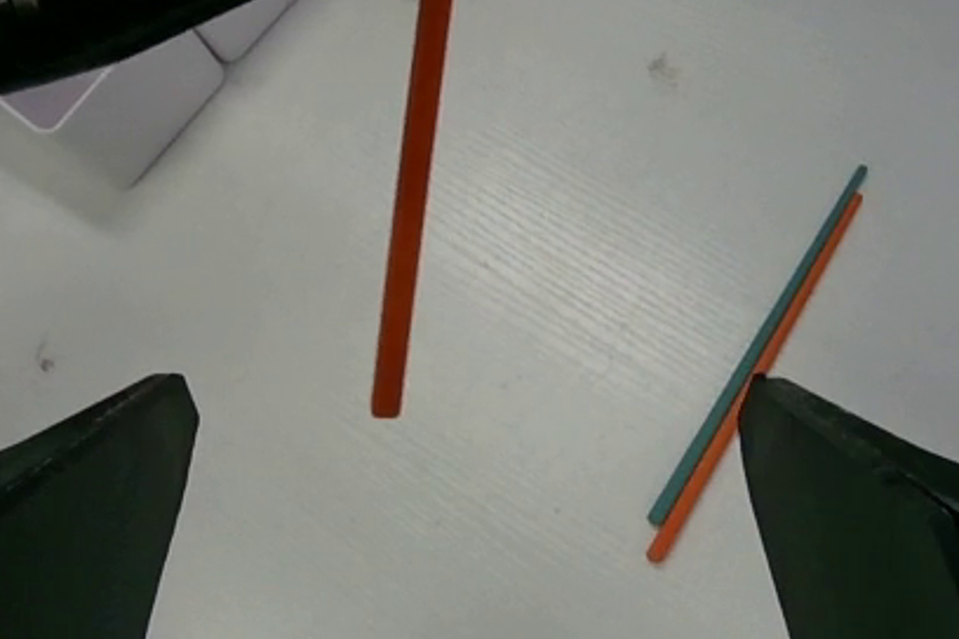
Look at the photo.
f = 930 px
With pixel columns counted from the left edge, is the centre column minus the white container at (116,116)'s column positive or negative?
(A) positive
(B) negative
-> A
If a right-to-left scan line sweeps across the photo, does it pass the gripper before or after the orange stick at (668,534)?
(A) after
(B) before
-> A
